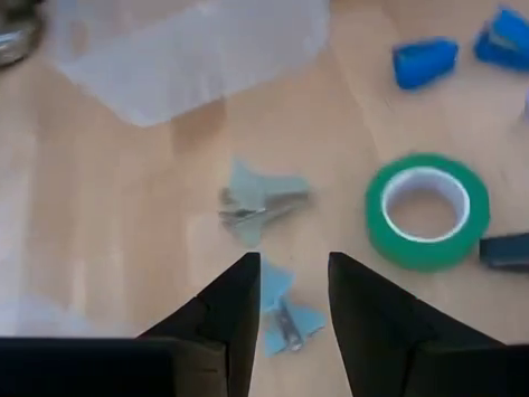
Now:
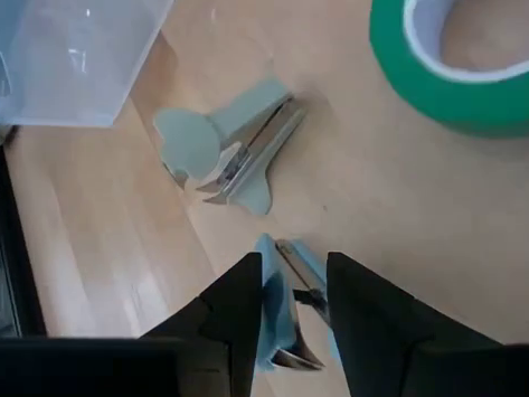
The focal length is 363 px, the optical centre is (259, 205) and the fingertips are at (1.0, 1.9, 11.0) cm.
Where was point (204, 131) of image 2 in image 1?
[257, 185]
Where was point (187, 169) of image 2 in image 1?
[242, 201]
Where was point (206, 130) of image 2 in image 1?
[259, 185]
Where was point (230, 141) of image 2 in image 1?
[267, 198]
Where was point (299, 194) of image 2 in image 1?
[278, 244]
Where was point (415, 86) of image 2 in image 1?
[377, 224]
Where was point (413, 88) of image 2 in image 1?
[374, 224]
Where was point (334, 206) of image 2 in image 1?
[299, 261]
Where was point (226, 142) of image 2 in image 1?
[265, 198]
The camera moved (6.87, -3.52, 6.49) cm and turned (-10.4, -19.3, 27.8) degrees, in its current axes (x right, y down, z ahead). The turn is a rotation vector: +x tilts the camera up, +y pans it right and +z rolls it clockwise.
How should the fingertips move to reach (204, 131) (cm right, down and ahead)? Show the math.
Same point in image 1: (257, 185)
Lens distortion: small
Without the rotation = (257, 185) rotated by (10.4, 19.3, -27.8) degrees = (354, 89)
Parallax in x = 354 - 204 = 150 px
Pixels from centre = 354 - 259 = 95 px
Depth = (focal length · move right - pixels from centre · move ahead) / parallax = (363 · 6.87 - 95 · 6.49) / 150 = (2493.81 - 616.55) / 150 = 1877.26 / 150 = 12.5 cm
Right of the camera = (x - centre x) · depth / focal length = (204 - 259) · 12.5 / 363 = -1.9 cm
Down from the camera = (y - centre y) · depth / focal length = (131 - 205) · 12.5 / 363 = -2.5 cm
From the fingertips = (right, down, depth) - fingertips = (-1.9, -2.5, 12.5) - (1.0, 1.9, 11.0) = (-2.9, -4.4, 1.5) cm
Would the fingertips close on that exact spot? no
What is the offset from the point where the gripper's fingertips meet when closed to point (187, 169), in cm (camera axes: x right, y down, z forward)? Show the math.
Same point in image 1: (242, 201)
Lens distortion: small
Without the rotation = (242, 201) rotated by (10.4, 19.3, -27.8) degrees = (347, 113)
Parallax in x = 347 - 187 = 160 px
Pixels from centre = 347 - 259 = 88 px
Depth = (focal length · move right - pixels from centre · move ahead) / parallax = (363 · 6.87 - 88 · 6.49) / 160 = (2493.81 - 571.12) / 160 = 1922.69 / 160 = 12.0 cm
Right of the camera = (x - centre x) · depth / focal length = (187 - 259) · 12.0 / 363 = -2.4 cm
Down from the camera = (y - centre y) · depth / focal length = (169 - 205) · 12.0 / 363 = -1.2 cm
From the fingertips = (right, down, depth) - fingertips = (-2.4, -1.2, 12.0) - (1.0, 1.9, 11.0) = (-3.4, -3.1, 1.0) cm
Would the fingertips close on that exact spot? no
